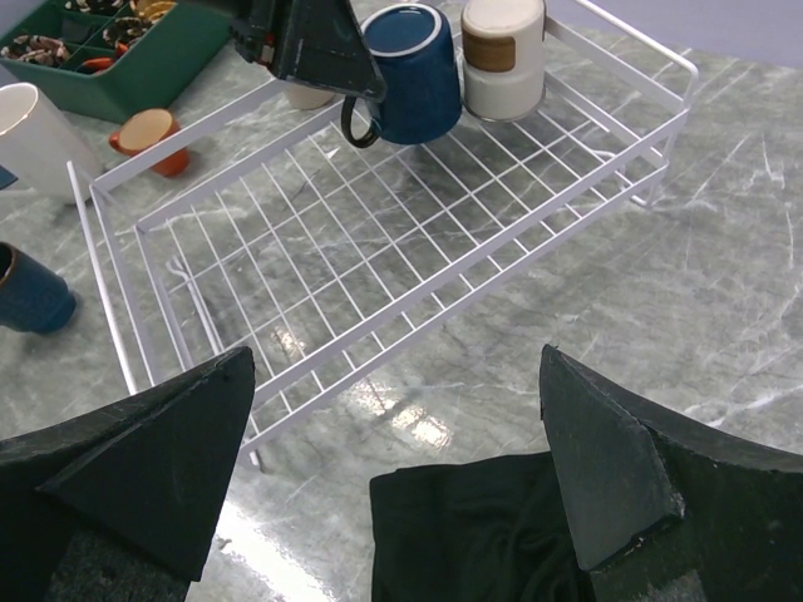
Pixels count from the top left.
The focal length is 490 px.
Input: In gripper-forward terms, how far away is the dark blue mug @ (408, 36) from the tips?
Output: 331 millimeters along the approach axis.
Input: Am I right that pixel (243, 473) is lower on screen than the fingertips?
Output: Yes.
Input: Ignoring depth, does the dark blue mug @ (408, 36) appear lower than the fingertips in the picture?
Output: No.
